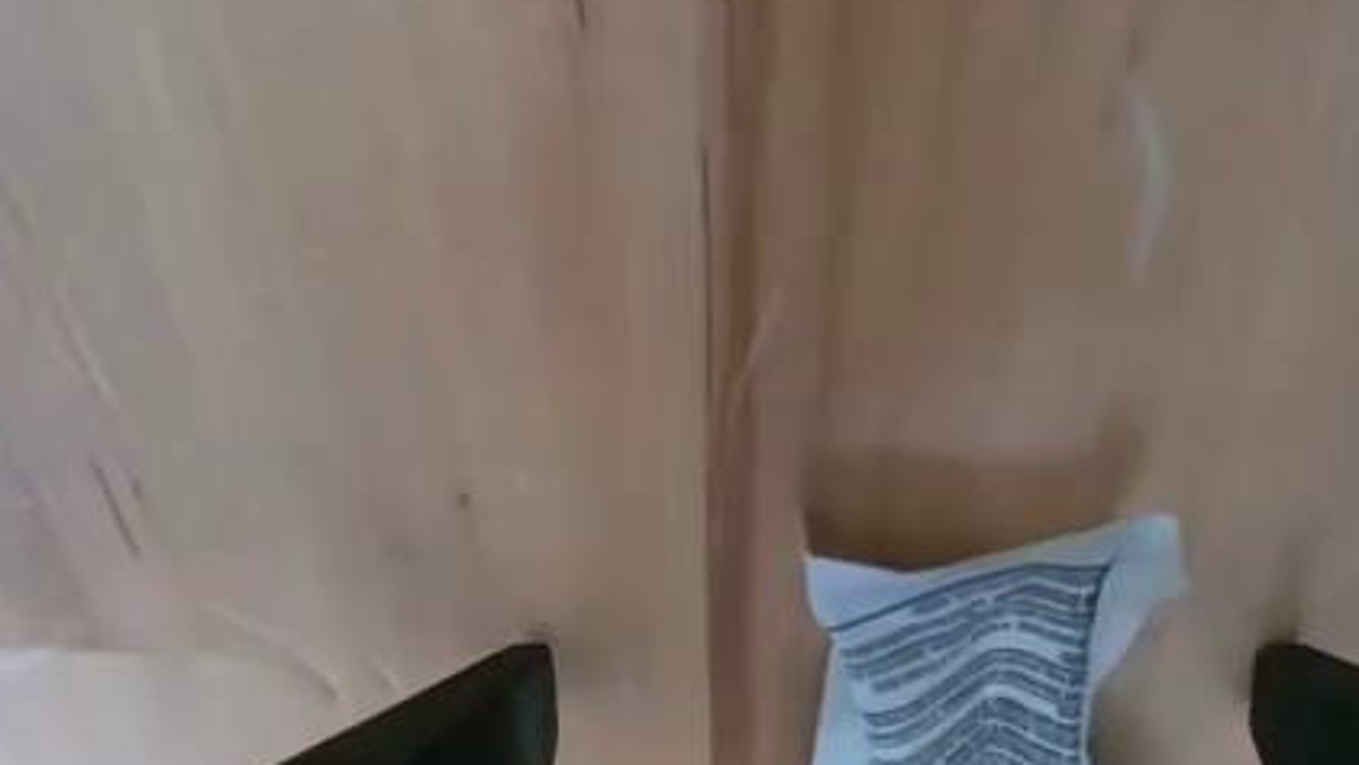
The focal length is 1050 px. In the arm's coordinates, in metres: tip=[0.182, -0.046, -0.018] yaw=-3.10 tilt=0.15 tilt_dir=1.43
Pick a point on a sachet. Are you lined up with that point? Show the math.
Sachet: pixel (976, 718)
Spot straight below the gripper: (922, 698)
Gap right in the picture ≈ 0.005 m
Gap up in the picture ≈ 0.002 m
Picture right, in the arm's axes = (cos(yaw), sin(yaw)) = (cos(-3.10), sin(-3.10)) = (-0.999, -0.042)
Picture up, in the arm's axes = (-sin(yaw), cos(yaw)) = (0.042, -0.999)
Move = gap right · picture right + gap up · picture up = 0.005 · (-0.999, -0.042) + 0.002 · (0.042, -0.999) = (-0.005, -0.002) m
New position = tip + move = (0.182, -0.046) + (-0.005, -0.002) = (0.177, -0.048) m
Distance to move = √((-0.005)² + (-0.002)²) = 0.005 m
Lined up (within 0.02 m)? 0.005 < 0.02, so yes
